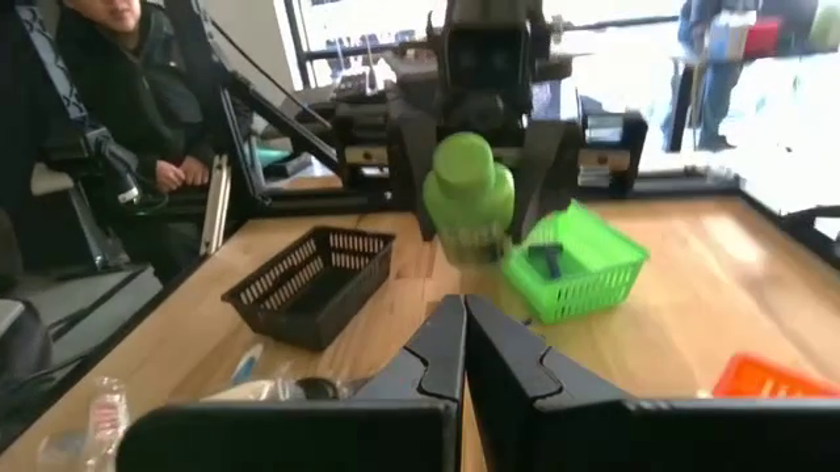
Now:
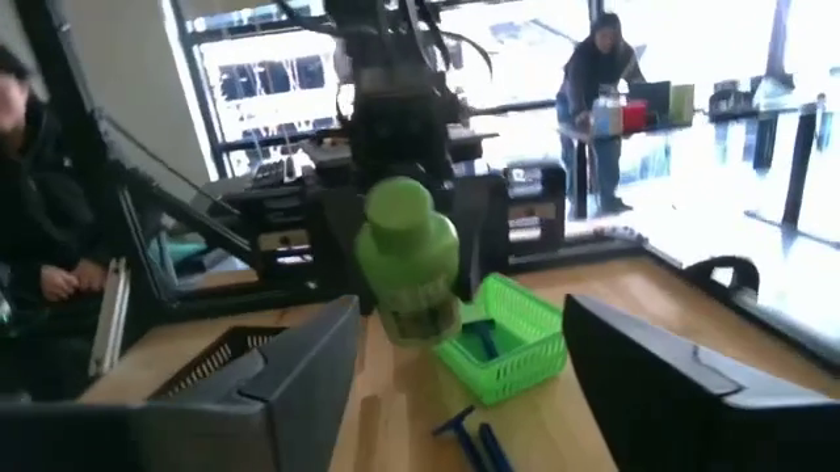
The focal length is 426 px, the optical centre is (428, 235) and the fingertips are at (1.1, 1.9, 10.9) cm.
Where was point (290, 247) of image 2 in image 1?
[372, 161]
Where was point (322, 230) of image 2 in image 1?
[400, 154]
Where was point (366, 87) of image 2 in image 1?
[457, 15]
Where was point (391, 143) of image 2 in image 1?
[474, 73]
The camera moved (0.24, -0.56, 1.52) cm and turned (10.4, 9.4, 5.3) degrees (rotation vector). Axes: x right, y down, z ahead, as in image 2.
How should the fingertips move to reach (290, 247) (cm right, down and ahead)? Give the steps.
Match in image 1: (372, 161)
Lens distortion: small, but the shift is too small to rely on once the turn is undone
Depth by eye ≈ 24.3 cm
Right of the camera = (x − centre x) × depth / focal length = (290 − 428) × 24.3 / 426 = -7.9 cm
Down from the camera = (y − centre y) × depth / focal length = (247 − 235) × 24.3 / 426 = 0.7 cm
Offset = (right, down, depth) − fingertips = (-7.9, 0.7, 24.3) − (1.1, 1.9, 10.9) = (-9.0, -1.2, 13.4) cm
Is that point where the fingertips would close? no
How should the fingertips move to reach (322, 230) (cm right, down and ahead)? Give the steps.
Match in image 1: (400, 154)
Lens distortion: small
Without the rotation = (400, 154) rotated by (-10.4, -9.4, -5.3) degrees = (325, 237)
Shift in y = 237 − 230 = 7 px, too small to triangulate
Depth by eye ≈ 22.5 cm
Right of the camera = (x − centre x) × depth / focal length = (322 − 428) × 22.5 / 426 = -5.6 cm
Down from the camera = (y − centre y) × depth / focal length = (230 − 235) × 22.5 / 426 = -0.3 cm
Offset = (right, down, depth) − fingertips = (-5.6, -0.3, 22.5) − (1.1, 1.9, 10.9) = (-6.7, -2.2, 11.6) cm
Is that point where the fingertips would close? no
